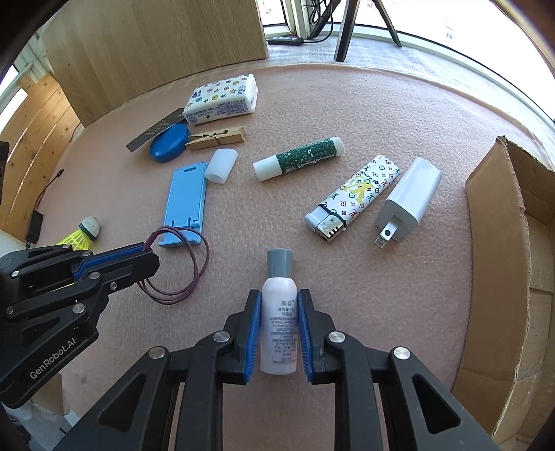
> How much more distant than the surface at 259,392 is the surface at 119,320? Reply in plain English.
Depth difference is 1.3 inches.
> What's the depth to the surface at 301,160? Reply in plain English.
Its depth is about 5.9 inches.
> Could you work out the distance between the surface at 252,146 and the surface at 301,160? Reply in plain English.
I'd say 2.2 inches.
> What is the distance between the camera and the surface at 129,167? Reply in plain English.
Maybe 8.3 inches.
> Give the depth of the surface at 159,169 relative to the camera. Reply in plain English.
Maybe 7.6 inches.
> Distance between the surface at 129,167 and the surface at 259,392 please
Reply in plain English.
I'd say 10.9 inches.
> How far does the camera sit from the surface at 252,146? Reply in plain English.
Around 7.0 inches.
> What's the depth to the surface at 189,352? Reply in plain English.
Approximately 2.8 inches.
